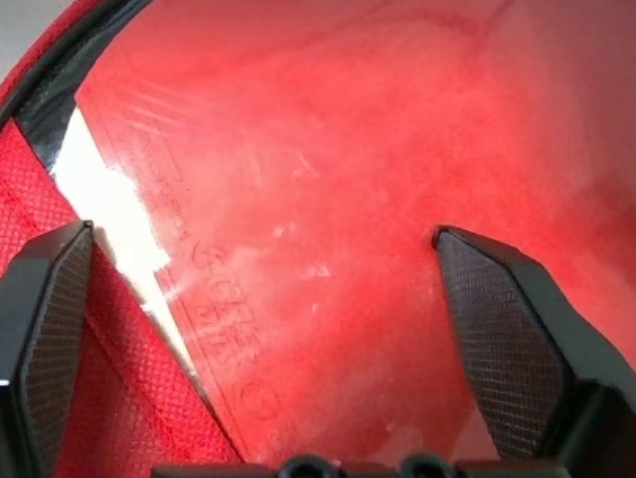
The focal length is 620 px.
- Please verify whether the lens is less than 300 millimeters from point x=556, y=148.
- yes
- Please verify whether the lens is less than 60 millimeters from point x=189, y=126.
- no
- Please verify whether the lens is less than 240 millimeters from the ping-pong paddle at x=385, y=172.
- yes
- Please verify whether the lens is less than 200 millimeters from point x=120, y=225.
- yes
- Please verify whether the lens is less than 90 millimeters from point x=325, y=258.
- no
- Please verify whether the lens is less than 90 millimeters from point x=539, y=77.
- no
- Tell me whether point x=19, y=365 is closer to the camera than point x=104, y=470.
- yes
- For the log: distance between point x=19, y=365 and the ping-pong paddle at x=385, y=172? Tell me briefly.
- Best guess: 88 millimeters.
